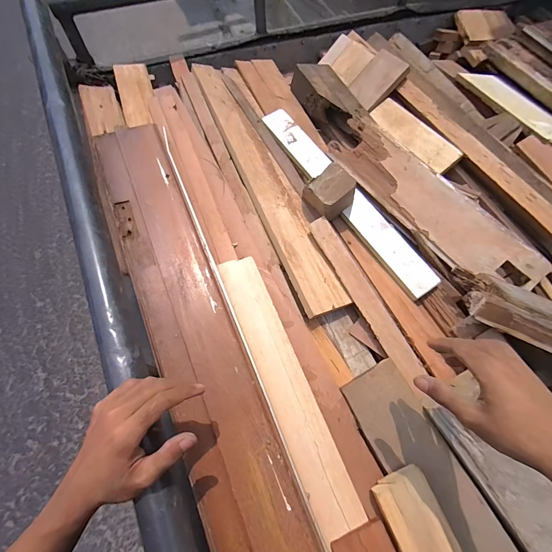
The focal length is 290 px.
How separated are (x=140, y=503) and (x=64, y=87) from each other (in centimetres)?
62.0

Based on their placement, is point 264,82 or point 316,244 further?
point 264,82

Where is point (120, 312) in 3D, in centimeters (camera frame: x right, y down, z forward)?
(-18.7, 4.5, 35.5)

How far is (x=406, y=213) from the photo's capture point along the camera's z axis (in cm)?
63.7

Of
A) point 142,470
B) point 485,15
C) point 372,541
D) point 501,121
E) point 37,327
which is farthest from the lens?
point 37,327

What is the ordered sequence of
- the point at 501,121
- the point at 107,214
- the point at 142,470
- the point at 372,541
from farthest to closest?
the point at 501,121 → the point at 107,214 → the point at 372,541 → the point at 142,470

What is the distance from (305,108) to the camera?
0.786m

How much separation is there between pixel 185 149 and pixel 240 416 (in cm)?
53.9

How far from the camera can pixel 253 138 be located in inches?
27.92

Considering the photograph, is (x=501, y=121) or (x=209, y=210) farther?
(x=501, y=121)

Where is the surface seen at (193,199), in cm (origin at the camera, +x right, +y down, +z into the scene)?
(-16.4, -15.3, 58.3)

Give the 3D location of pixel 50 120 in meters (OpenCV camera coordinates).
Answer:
(-0.359, -0.248, 0.469)

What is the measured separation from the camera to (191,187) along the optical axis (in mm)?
593

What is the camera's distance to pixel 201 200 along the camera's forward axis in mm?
589

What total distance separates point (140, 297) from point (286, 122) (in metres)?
0.545

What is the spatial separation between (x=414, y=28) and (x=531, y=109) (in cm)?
47.5

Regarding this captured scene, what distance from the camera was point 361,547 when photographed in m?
0.395

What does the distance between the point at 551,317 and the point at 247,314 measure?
1.565 ft

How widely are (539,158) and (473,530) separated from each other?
0.744 m

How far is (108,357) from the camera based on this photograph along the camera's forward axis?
33.5 centimetres

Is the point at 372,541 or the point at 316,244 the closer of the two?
the point at 372,541

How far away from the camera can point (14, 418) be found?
1.300 m

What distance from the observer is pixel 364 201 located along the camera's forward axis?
63.3cm
